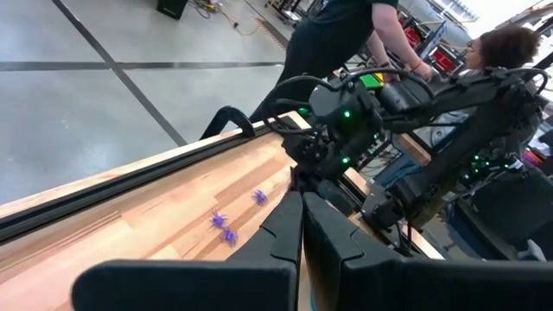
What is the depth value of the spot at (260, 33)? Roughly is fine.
Looks like 455 cm.

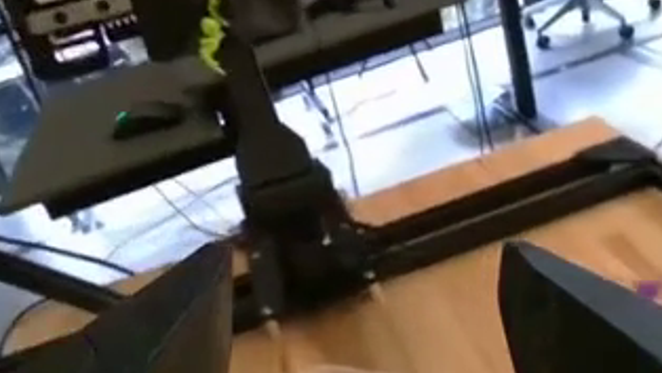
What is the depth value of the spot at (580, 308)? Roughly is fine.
Looks like 8 cm.

